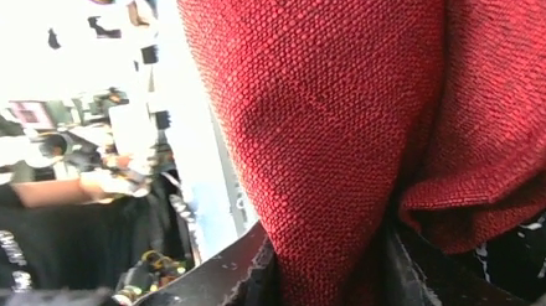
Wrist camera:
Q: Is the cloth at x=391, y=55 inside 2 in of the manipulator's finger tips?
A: no
